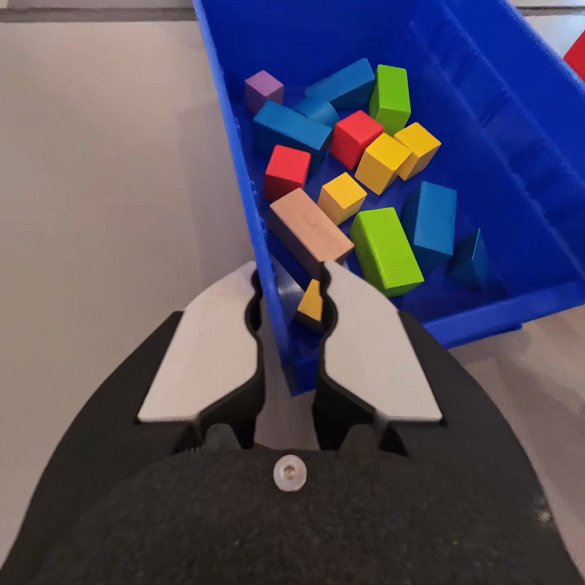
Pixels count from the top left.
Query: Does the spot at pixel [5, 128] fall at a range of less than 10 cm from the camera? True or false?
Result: False.
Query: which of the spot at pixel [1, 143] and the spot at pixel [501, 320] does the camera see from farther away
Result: spot at pixel [1, 143]
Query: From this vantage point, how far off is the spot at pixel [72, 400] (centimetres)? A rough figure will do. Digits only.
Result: 17
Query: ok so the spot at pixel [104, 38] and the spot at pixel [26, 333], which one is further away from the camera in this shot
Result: spot at pixel [104, 38]
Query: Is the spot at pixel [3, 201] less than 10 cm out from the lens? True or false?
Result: False.
